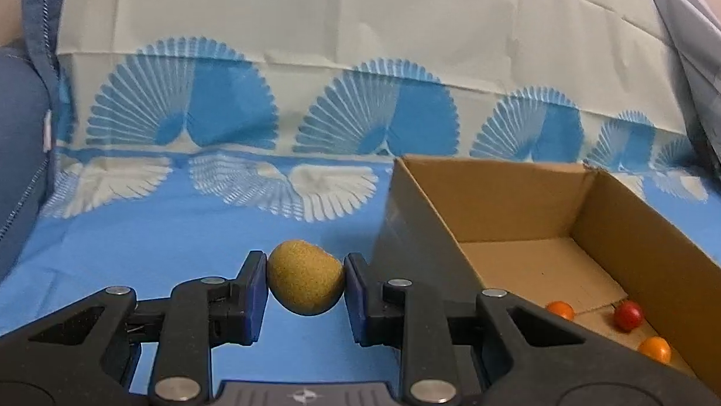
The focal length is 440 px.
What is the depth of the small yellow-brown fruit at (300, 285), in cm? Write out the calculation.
Real size ~ 2.3 cm
Endpoints: (288, 310), (319, 247)
Size in pixels = sqrt((319 - 288)**2 + (310 - 247)**2) = 70 px
Distance = focal length * real size / size in pixels = 440 * 2.3 / 70 = 14.5 cm
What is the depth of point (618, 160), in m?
0.800
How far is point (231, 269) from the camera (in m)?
0.436
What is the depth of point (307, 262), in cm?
13.4
